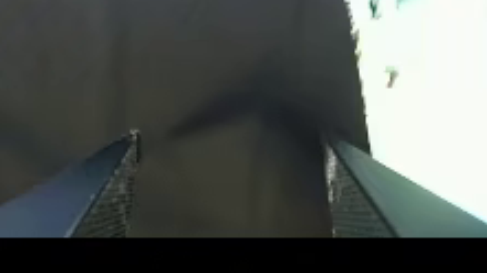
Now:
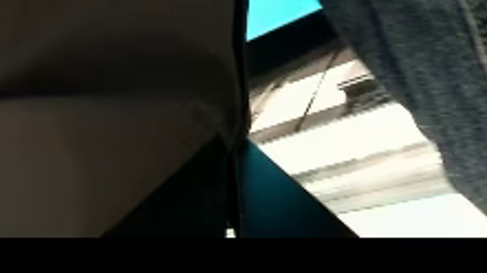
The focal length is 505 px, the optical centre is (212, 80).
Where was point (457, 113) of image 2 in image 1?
out of view
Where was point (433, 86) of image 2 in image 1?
out of view
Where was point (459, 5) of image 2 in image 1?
out of view
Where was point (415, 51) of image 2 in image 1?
out of view
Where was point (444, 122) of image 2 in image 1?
out of view
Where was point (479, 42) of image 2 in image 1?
out of view
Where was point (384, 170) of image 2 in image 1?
out of view
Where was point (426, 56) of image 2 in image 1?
out of view
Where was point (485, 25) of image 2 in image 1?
out of view
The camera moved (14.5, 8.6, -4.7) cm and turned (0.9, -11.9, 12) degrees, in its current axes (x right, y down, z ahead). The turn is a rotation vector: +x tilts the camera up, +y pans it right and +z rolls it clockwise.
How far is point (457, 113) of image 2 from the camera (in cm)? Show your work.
In image 1: out of view, so can't triangulate
Depth ≈ 16.9 cm
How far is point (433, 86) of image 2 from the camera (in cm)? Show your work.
In image 1: out of view, so can't triangulate
Depth ≈ 17.5 cm
